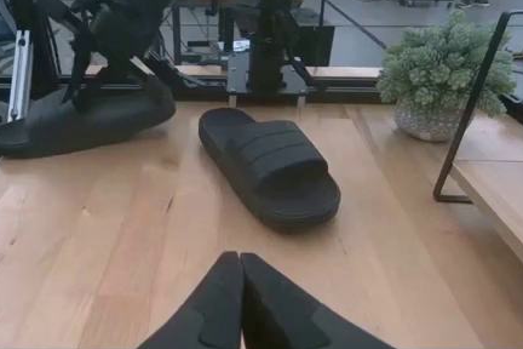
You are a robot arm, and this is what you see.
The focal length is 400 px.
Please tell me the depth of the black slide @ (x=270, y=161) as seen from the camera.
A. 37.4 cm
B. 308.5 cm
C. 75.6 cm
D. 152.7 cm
A
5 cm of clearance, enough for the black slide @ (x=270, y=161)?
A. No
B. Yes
A
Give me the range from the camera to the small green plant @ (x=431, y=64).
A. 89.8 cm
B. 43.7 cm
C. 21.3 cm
B
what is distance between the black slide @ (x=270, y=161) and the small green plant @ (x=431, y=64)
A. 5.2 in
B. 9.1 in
B
